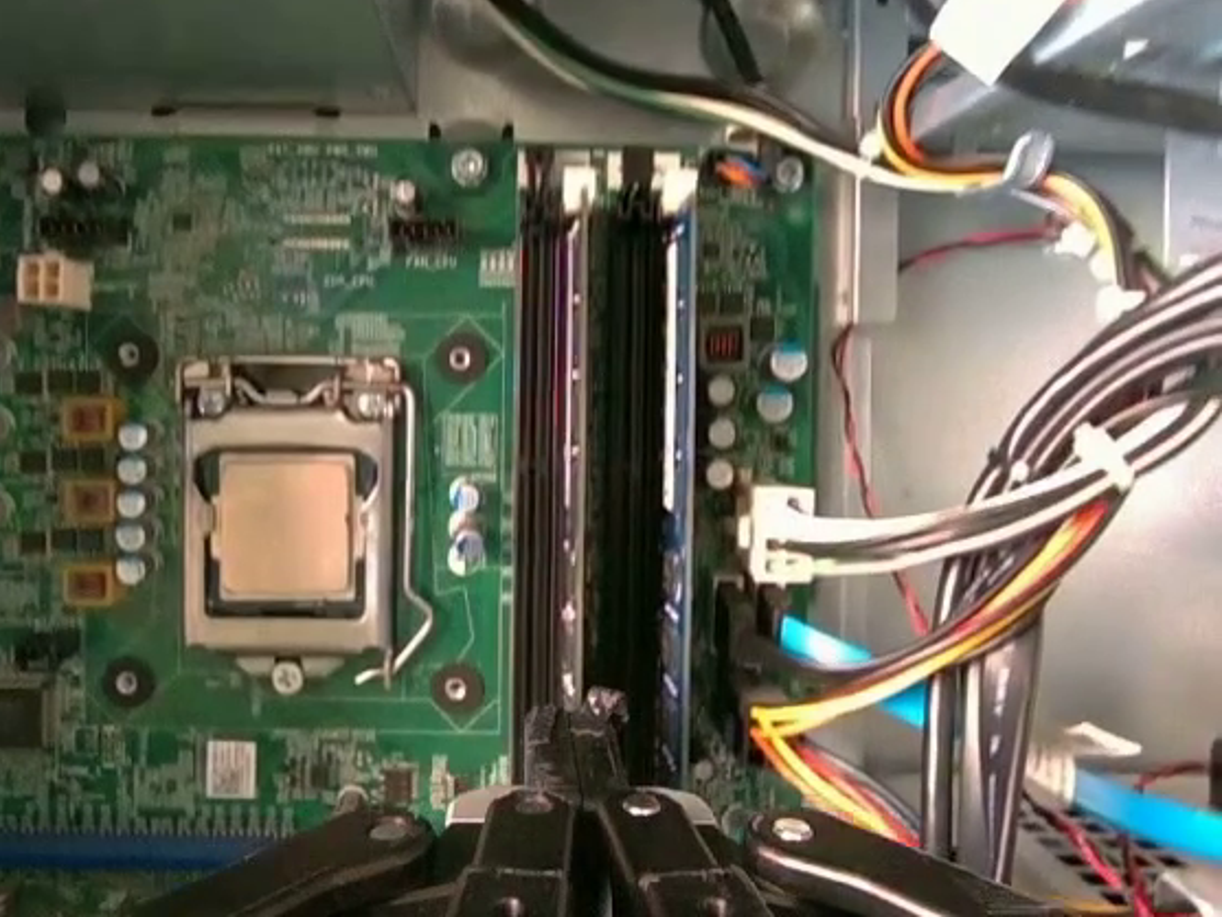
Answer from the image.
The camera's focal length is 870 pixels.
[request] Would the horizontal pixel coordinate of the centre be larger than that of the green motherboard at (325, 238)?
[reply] Yes
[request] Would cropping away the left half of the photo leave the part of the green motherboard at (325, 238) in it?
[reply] No
